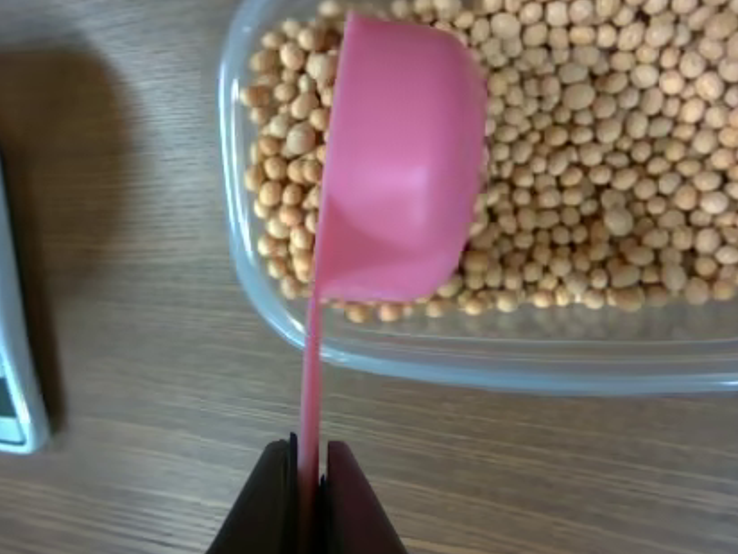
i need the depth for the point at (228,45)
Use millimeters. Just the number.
154

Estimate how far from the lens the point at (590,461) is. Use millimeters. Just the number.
226

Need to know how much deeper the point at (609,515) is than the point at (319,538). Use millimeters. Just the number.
150

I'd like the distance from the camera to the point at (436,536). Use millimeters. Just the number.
250

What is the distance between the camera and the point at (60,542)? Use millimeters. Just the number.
317

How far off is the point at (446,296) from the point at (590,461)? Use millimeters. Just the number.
103

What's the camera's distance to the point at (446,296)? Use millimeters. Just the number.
169

